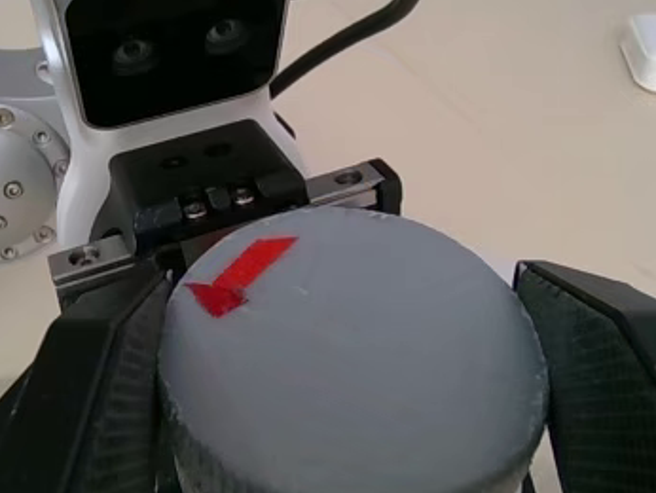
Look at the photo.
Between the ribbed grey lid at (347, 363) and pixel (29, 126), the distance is 15.2 centimeters.
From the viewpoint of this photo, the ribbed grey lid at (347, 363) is 9.1 centimeters away.
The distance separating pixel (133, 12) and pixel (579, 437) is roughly 9.7 centimeters.
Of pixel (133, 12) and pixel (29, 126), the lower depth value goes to pixel (133, 12).
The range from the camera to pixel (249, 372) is 8.9 centimeters.
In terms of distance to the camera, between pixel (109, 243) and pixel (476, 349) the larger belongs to pixel (109, 243).
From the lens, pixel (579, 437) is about 8.6 centimeters away.
